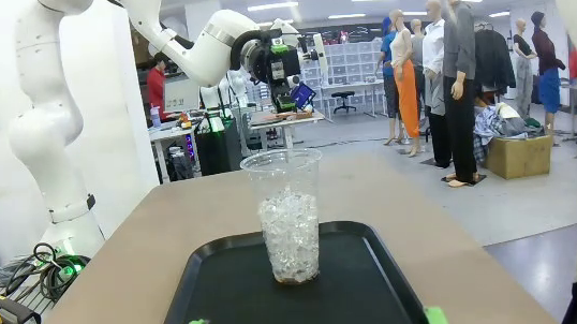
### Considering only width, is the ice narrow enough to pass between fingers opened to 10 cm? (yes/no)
yes

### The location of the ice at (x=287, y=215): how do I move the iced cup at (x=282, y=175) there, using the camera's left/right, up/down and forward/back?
right by 1 cm; down by 4 cm; forward by 1 cm

